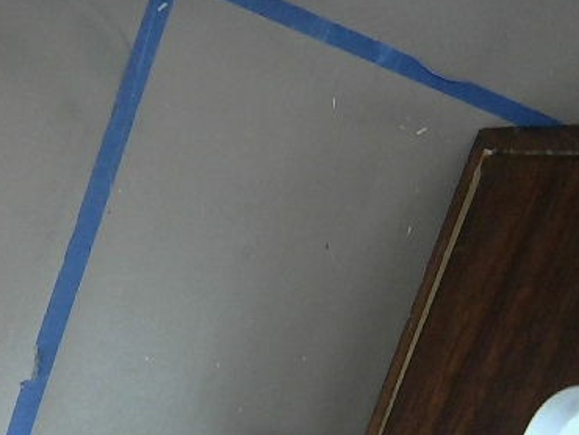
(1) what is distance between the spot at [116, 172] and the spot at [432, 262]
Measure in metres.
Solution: ~0.158 metres
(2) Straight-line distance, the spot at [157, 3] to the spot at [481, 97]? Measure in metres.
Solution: ~0.161 metres
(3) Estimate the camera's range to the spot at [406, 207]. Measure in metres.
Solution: ~0.355 metres
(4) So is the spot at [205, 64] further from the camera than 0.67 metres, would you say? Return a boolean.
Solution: false
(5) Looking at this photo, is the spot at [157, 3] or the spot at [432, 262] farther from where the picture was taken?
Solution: the spot at [432, 262]
